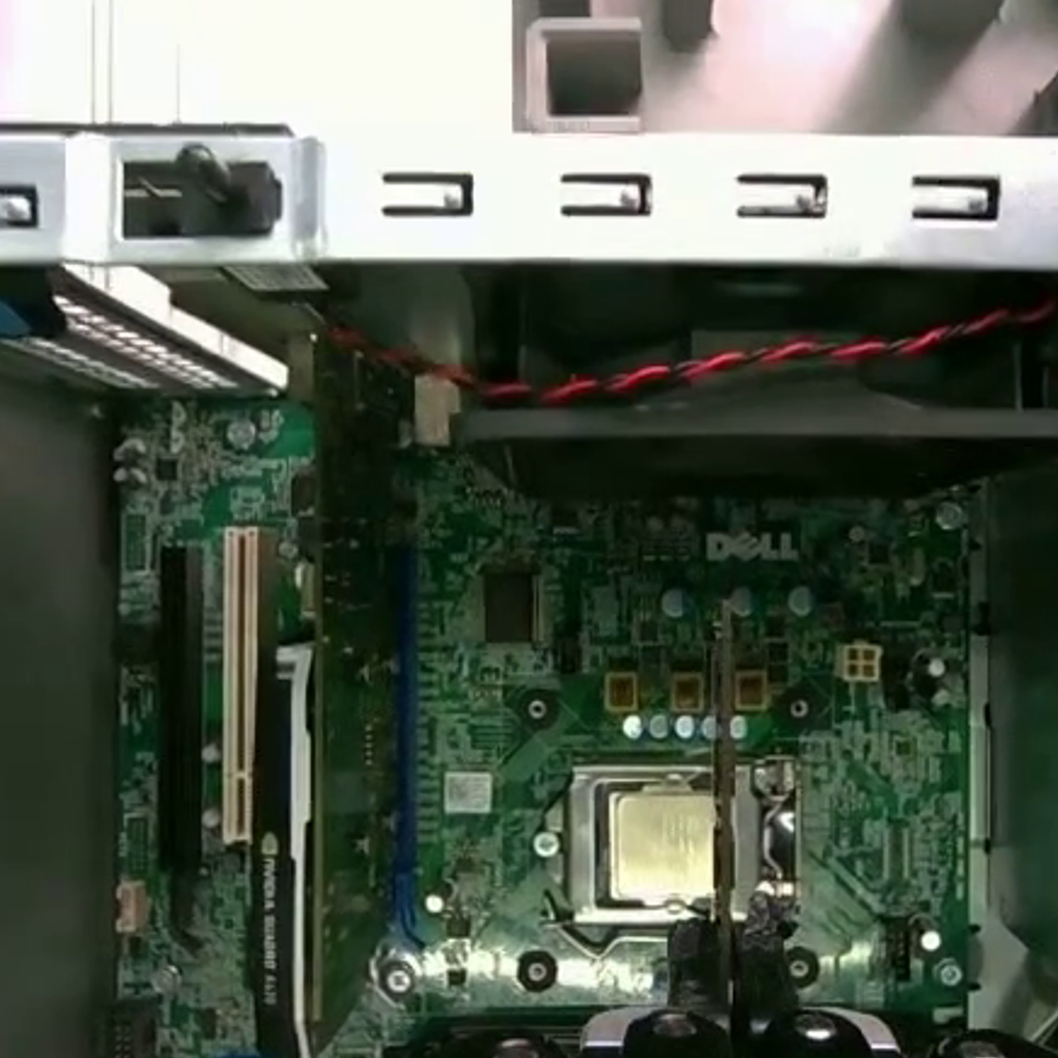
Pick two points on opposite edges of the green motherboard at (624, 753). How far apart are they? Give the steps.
Real size ≈ 24.3 cm
Endpoints: (121, 751), (968, 755)
Size in pixels = sqrt((968 - 121)^2 + (755 - 751)^2) = 847 px
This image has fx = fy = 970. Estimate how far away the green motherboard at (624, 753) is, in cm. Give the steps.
Distance = focal length * real size / size in pixels = 970 * 24.3 / 847 = 27.8 cm
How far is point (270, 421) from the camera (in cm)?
27.4
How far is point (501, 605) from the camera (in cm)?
27.5
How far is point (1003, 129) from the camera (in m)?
0.289
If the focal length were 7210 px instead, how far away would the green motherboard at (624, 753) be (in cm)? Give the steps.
Distance = focal length * real size / size in pixels = 7210 * 24.3 / 847 = 206.9 cm
